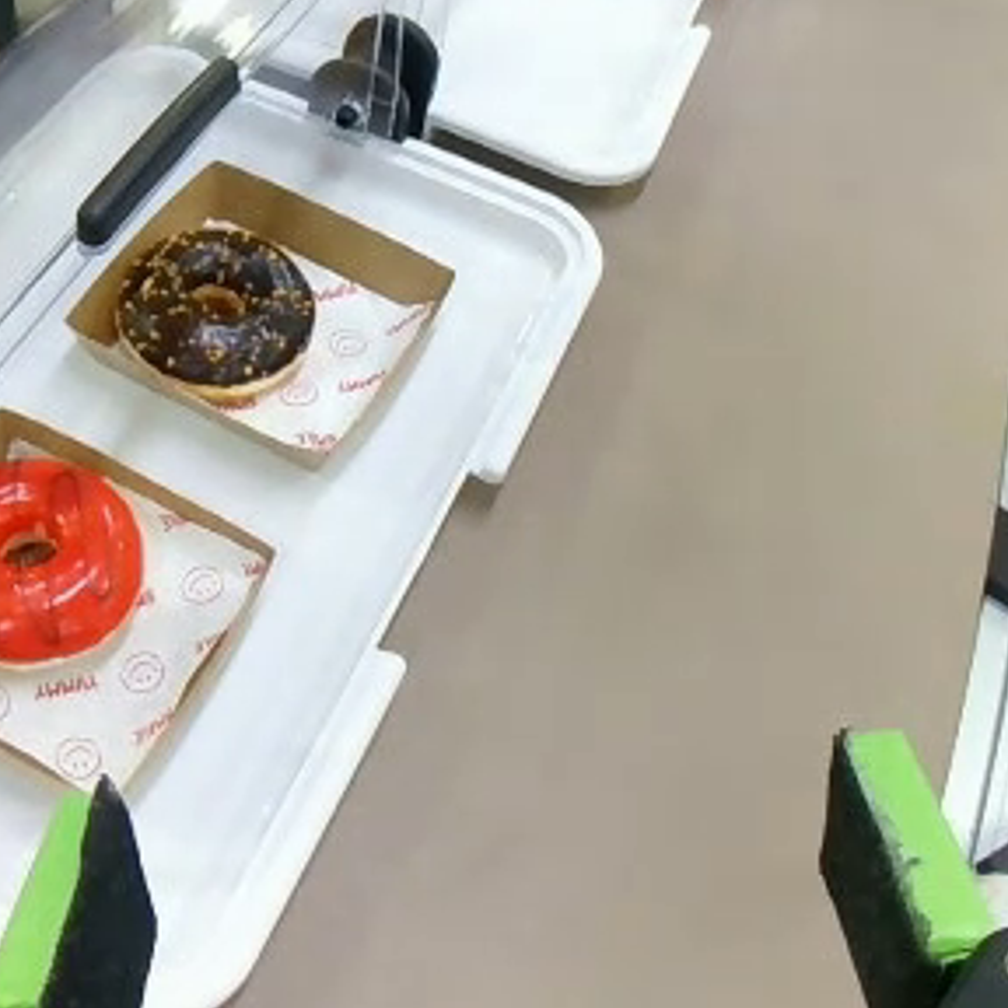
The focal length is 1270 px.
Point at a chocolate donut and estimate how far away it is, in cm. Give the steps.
Position in the image: (218, 306)
Edges: (117, 308), (313, 308)
Size in the image = 313 - 117 = 196 px
Real size: about 9.3 cm
Distance from the camera = focal length * real size / size in the image = 1270 * 9.3 / 196 = 60.3 cm
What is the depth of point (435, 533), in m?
0.569
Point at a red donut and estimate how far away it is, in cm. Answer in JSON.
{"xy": [29, 554], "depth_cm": 50.5}
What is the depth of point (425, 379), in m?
0.604
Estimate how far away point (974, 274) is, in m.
0.713
